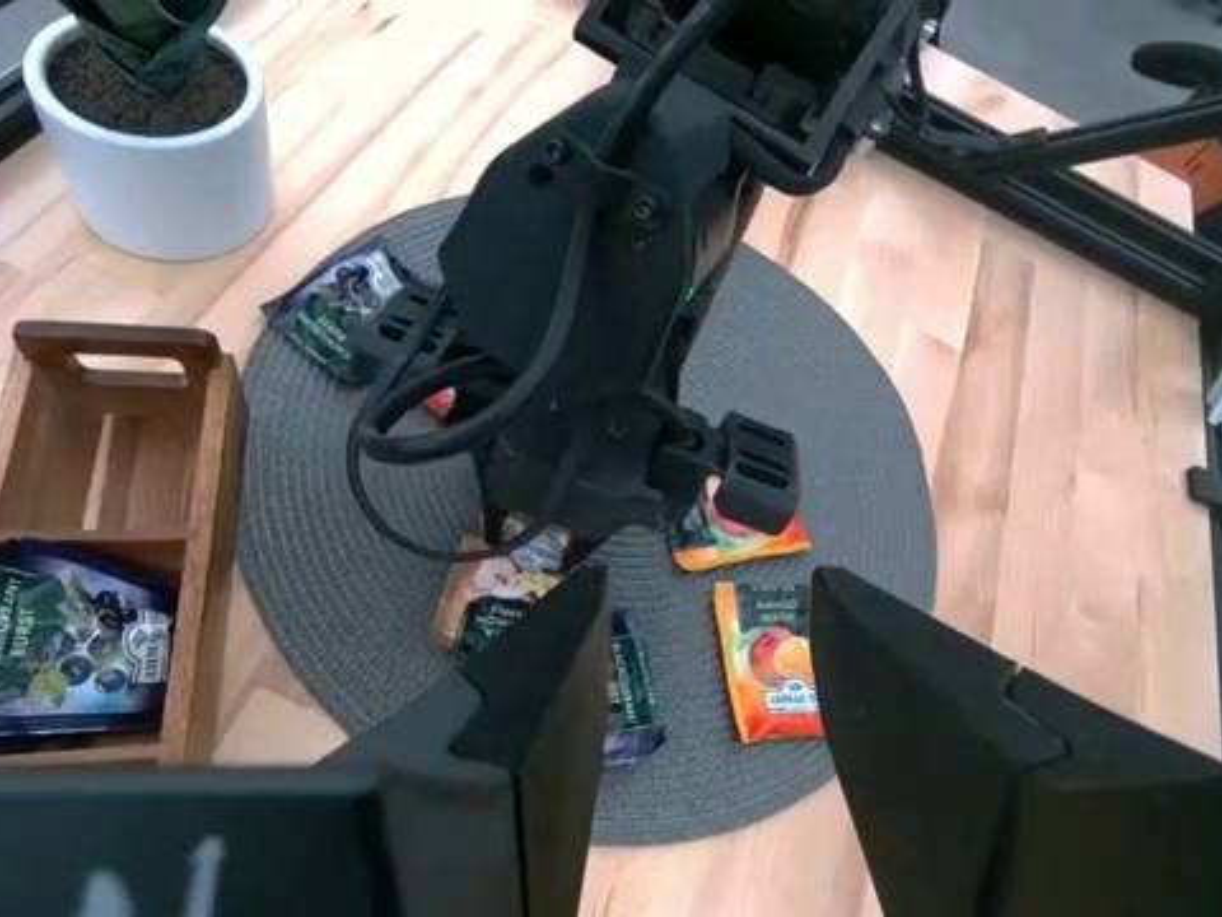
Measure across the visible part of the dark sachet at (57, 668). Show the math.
Physical size ≈ 6.3 cm
Opposite edges: (49, 738), (72, 551)
Apparent size = √((72 - 49)² + (738 - 551)²) = 188 px
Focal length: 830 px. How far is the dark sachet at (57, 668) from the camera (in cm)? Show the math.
Distance from the camera = focal length × physical size / apparent size = 830 × 6.3 / 188 = 27.8 cm
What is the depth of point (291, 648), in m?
0.340
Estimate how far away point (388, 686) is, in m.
0.343
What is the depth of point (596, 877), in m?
0.333
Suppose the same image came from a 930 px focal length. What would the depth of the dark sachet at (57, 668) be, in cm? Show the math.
Distance from the camera = focal length × physical size / apparent size = 930 × 6.3 / 188 = 31.2 cm
